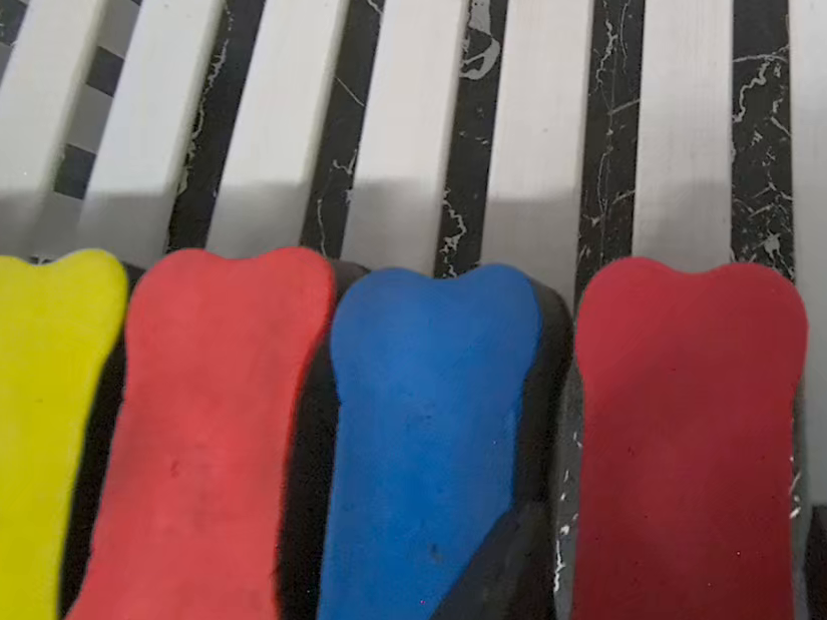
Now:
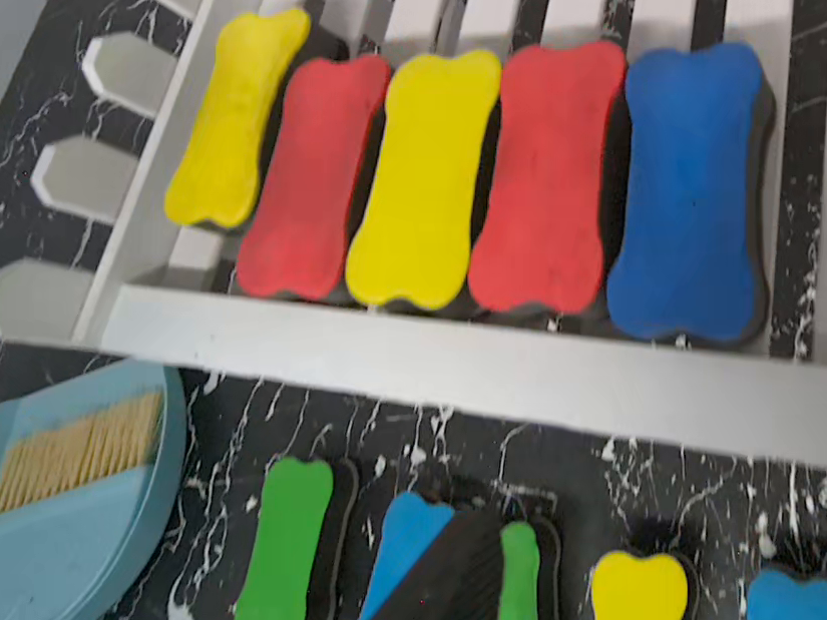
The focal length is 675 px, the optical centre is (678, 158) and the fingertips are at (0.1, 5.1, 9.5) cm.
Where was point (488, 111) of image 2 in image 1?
[101, 367]
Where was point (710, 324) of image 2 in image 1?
out of view
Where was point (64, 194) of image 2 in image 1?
out of view
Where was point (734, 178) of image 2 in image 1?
[496, 501]
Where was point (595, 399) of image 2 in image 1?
out of view
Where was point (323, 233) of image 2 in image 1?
out of view
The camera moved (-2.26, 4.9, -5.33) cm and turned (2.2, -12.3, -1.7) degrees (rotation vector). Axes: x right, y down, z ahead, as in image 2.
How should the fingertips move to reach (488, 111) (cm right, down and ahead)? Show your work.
Same point in image 1: (101, 367)
Lens distortion: small
Without the rotation = (101, 367) rotated by (-2.2, 12.3, 1.7) degrees = (306, 351)
Parallax in y = 351 - 111 = 240 px
Pixels from centre = 351 - 158 = 193 px
Depth = (focal length * move down - pixels from centre * move ahead) / parallax = (675 * 4.9 - 193 * (-5.33)) / 240 = (3307.5 - (-1028.69)) / 240 = 4336.19 / 240 = 18.1 cm
Right of the camera = (x - centre x) * depth / focal length = (488 - 678) * 18.1 / 675 = -5.1 cm
Down from the camera = (y - centre y) * depth / focal length = (111 - 158) * 18.1 / 675 = -1.3 cm
Offset = (right, down, depth) - fingertips = (-5.1, -1.3, 18.1) - (0.1, 5.1, 9.5) = (-5.2, -6.4, 8.6) cm
If I closed now, would that point be between the fingertips? no
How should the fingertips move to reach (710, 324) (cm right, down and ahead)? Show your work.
Same point in image 1: out of view, so can't triangulate
Depth by eye ≈ 15.2 cm
Right of the camera ≈ 0.7 cm
Down from the camera ≈ 3.5 cm
Offset = (right, down, depth) - fingertips = (0.7, 3.5, 15.2) - (0.1, 5.1, 9.5) = (0.6, -1.6, 5.7) cm
If I closed now, would that point be between the fingertips? no
